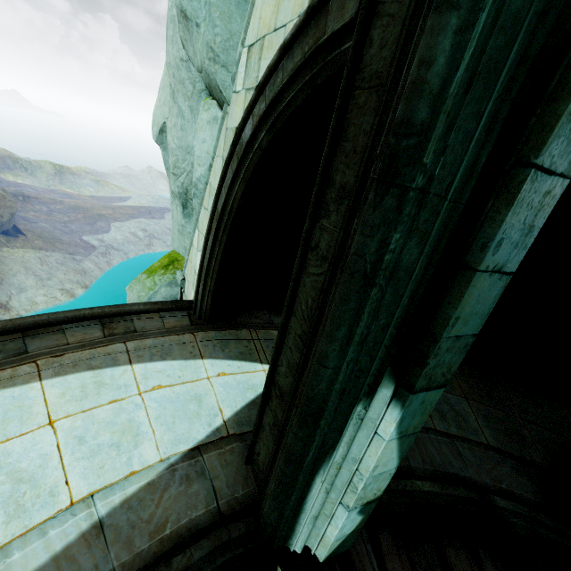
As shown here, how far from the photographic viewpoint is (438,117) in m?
1.14

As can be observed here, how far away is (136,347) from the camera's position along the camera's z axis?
4.14 meters

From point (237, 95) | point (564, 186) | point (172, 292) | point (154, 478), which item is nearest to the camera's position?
point (564, 186)

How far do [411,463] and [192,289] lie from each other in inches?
177

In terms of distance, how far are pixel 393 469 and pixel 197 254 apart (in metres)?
4.38

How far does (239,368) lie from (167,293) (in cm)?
372

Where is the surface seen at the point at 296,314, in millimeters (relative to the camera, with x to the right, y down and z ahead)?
(84, 218, 2146)

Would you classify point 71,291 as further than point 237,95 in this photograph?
Yes

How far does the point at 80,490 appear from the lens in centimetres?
245

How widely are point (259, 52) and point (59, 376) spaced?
4273mm

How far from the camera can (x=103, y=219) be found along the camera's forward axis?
4425 cm

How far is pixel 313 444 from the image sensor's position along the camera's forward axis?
191cm

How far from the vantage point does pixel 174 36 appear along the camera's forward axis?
4.93m

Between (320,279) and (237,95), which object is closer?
(320,279)

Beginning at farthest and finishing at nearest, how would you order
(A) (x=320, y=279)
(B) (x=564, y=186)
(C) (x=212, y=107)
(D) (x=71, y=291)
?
(D) (x=71, y=291) → (C) (x=212, y=107) → (A) (x=320, y=279) → (B) (x=564, y=186)

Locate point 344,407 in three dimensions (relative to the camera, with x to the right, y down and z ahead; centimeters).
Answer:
(38, 77, 181)

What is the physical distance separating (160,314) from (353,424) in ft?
13.6

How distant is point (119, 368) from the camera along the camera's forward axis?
373 cm

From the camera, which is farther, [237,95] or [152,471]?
[237,95]

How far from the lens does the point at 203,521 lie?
8.02ft

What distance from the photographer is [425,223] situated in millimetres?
1331

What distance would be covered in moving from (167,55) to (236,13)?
3.09m

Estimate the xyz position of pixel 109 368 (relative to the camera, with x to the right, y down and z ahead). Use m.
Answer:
(-2.28, 1.07, 3.70)
